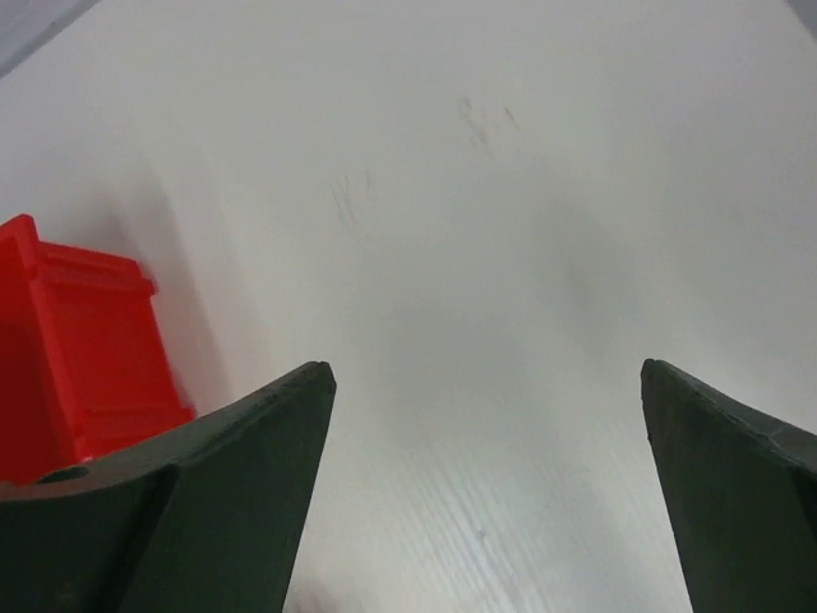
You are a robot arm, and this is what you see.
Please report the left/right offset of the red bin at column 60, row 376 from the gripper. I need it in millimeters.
216 mm to the left
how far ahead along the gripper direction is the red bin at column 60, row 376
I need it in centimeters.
6.7 cm
